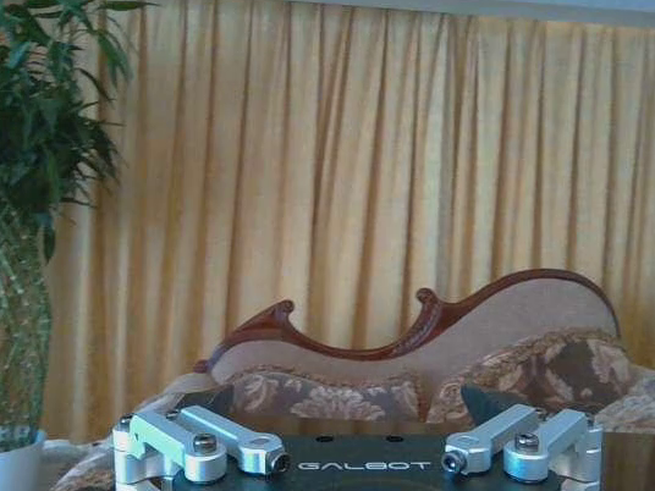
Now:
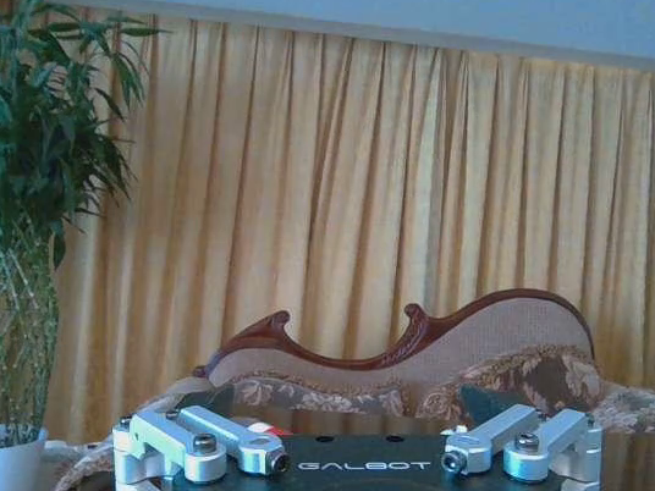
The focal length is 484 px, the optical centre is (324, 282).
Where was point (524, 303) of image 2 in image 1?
[544, 284]
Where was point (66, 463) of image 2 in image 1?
[70, 463]
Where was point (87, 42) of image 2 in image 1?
[66, 18]
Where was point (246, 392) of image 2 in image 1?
[250, 388]
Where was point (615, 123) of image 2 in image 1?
[636, 89]
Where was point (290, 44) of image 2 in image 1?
[286, 16]
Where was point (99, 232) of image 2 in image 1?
[93, 223]
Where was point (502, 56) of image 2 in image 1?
[514, 21]
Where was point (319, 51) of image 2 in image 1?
[318, 22]
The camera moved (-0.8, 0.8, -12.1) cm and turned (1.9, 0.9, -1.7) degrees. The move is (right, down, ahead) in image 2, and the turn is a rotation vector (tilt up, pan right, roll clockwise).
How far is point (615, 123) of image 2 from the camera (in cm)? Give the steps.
Same point in image 1: (636, 89)
Lens distortion: small
Corrected for the turn = (636, 89) rotated by (-1.9, -0.9, 1.7) degrees = (627, 118)
Shift in x = 627 − 615 = 12 px
Pixels from centre = 627 − 324 = 303 px
Depth = (focal length × move right − pixels from centre × move ahead) / shift = (484 × (-0.8) − 303 × (-12.1)) / 12 = (-387.2 − (-3666.3)) / 12 = 3279.1 / 12 = 273.3 cm
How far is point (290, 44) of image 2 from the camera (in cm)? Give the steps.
Same point in image 1: (286, 16)
Lens distortion: small
Corrected for the turn = (286, 16) rotated by (-1.9, -0.9, 1.7) degrees = (287, 35)
Shift in y = 35 − 44 = -9 px, too small to triangulate
Depth ≈ 256.4 cm
